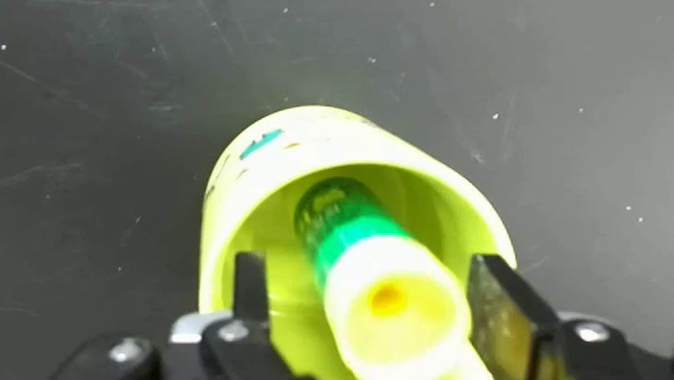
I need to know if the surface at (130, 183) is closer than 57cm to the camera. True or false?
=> true
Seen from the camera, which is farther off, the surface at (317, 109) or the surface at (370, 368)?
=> It would be the surface at (317, 109).
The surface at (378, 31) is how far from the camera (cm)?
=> Close to 26.9cm.
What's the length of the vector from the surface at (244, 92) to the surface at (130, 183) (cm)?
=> approx 5.7cm
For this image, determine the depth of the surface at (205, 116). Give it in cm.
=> The surface at (205, 116) sits about 26.6cm away.
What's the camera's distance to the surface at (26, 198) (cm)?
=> I'd say 26.2cm.
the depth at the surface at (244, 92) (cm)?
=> 26.6cm, roughly.
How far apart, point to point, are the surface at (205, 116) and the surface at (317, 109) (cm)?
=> They're about 4.3cm apart.
